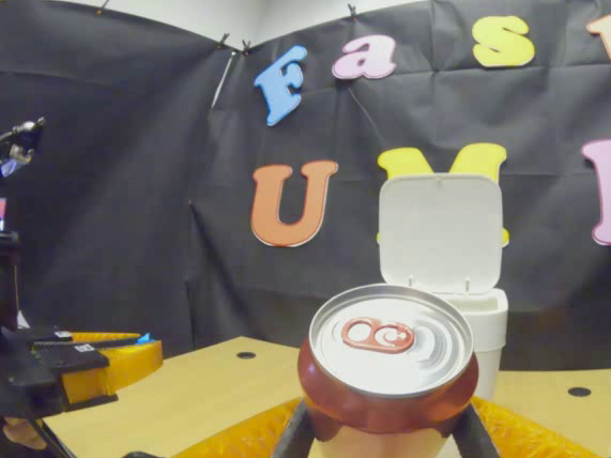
(1) Report the depth value at the spot at <565, 58>.
Solution: 64.9 cm.
(2) Distance between the spot at <409, 264> and the spot at <414, 321> please
Solution: 42.2 cm.
(3) How far is the spot at <414, 321> from me, looking through this camera?
Solution: 10.6 cm.
(4) Estimate how far from the lens the spot at <585, 319> is.
Solution: 57.8 cm.
(5) How far back from the lens is the spot at <320, 107>?
Solution: 108.5 cm.
(6) Which one is farther, camera-wise: the spot at <409, 264> or the spot at <363, 254>?
Solution: The spot at <363, 254>.
(7) Camera distance of the spot at <555, 233>?
Solution: 64.2 cm.
(8) Give me the direct distance from the spot at <555, 233> to the spot at <585, 319>.
Solution: 25.6 cm.
